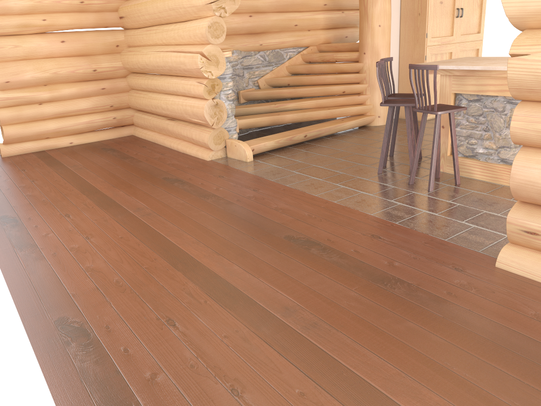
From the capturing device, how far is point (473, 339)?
2671 mm

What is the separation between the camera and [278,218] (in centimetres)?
462

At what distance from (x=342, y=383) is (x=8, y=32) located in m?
8.03

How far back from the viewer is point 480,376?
2.40 metres

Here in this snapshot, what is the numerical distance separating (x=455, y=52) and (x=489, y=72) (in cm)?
434

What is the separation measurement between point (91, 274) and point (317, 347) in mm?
2016

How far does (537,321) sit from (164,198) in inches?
155

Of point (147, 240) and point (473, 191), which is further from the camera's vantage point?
point (473, 191)

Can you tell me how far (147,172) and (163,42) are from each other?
2361mm

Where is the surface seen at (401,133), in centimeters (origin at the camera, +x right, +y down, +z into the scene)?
(220, -116, 785)

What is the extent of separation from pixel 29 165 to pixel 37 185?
136 cm

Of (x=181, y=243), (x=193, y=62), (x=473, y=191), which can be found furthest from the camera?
(x=193, y=62)

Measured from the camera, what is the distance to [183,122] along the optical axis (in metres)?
7.65

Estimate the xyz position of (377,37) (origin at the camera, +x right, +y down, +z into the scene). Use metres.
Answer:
(1.86, -2.87, 8.14)

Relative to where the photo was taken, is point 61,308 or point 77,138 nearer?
point 61,308

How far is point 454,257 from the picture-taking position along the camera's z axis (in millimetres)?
3618

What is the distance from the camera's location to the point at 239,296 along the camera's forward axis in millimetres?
3282

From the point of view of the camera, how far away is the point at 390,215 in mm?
4486

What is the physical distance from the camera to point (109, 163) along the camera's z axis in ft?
23.7

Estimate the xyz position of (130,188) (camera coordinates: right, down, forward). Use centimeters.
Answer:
(-175, -18, 588)

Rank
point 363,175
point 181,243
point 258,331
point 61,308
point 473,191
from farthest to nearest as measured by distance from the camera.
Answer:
1. point 363,175
2. point 473,191
3. point 181,243
4. point 61,308
5. point 258,331

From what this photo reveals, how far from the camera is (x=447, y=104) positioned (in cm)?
541

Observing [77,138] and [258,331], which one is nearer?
[258,331]
